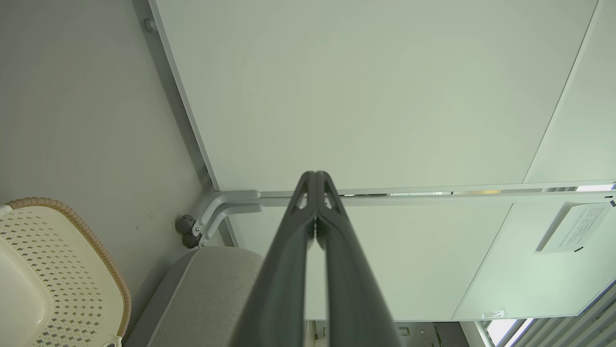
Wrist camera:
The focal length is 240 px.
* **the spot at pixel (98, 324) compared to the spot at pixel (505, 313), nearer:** the spot at pixel (98, 324)
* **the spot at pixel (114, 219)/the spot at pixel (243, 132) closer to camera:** the spot at pixel (114, 219)
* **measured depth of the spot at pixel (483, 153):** 31 inches
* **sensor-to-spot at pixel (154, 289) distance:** 26 inches
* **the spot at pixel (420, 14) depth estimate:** 23 inches
